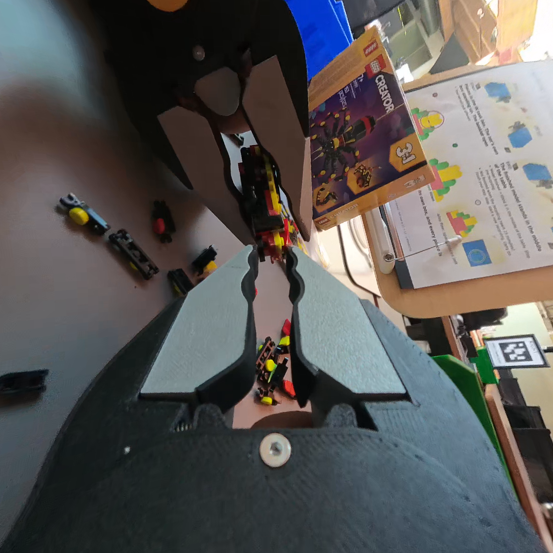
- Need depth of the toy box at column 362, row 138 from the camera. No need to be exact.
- Its depth is about 0.29 m.
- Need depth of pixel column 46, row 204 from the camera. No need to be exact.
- Its depth is about 0.12 m.
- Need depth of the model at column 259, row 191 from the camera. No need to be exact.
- Its depth is about 0.16 m.
